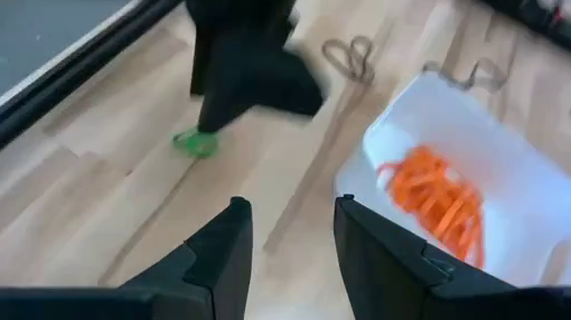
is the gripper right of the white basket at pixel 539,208 No.
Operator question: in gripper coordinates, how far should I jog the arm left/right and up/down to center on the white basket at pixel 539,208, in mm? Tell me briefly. Shift 260 millimeters to the right and 119 millimeters down.
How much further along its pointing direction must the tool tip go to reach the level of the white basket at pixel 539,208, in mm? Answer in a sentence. Ignoring sideways offset, the white basket at pixel 539,208 is ahead of the fingertips along the tool axis by 214 millimeters.
